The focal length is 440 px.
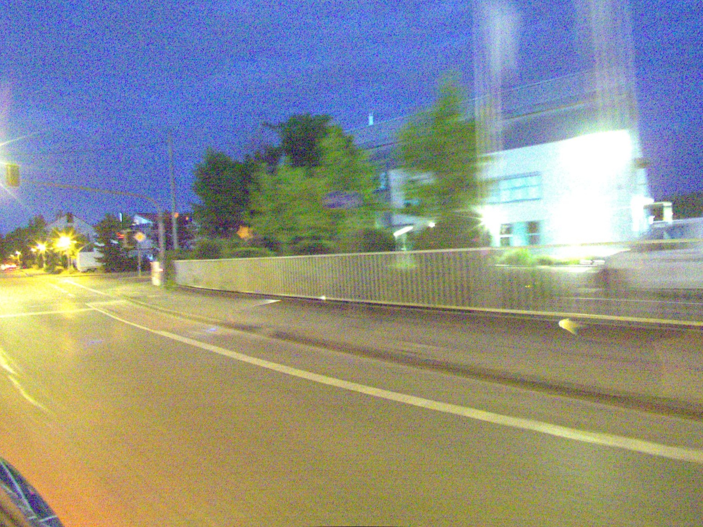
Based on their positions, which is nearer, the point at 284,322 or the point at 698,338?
the point at 698,338

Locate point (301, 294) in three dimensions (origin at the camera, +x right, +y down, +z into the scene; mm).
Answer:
(-1480, 904, 13095)

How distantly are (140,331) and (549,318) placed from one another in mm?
9177

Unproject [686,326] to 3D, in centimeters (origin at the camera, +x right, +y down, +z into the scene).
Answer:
(484, 88, 623)

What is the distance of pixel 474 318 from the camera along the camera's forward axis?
8451 mm

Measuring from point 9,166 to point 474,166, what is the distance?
21.4m

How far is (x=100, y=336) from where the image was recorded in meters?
9.96

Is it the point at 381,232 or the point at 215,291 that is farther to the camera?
the point at 215,291

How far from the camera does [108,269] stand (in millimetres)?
51656

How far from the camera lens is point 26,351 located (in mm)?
8293

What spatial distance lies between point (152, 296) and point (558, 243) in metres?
18.8

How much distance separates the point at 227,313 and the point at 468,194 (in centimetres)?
747

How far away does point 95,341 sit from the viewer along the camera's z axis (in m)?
9.40

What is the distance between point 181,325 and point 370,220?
6.67 m

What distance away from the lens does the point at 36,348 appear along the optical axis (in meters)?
8.57

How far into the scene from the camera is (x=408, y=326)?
8906 mm

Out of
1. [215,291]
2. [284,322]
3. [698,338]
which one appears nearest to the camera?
[698,338]

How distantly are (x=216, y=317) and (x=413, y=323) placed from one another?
563cm

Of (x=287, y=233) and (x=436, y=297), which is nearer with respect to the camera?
(x=436, y=297)

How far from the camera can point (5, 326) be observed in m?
12.2

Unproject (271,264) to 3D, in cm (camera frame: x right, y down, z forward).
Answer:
(-264, 3, 1452)

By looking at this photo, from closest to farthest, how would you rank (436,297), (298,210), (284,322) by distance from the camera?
1. (436,297)
2. (284,322)
3. (298,210)

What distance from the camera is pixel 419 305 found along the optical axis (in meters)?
9.53
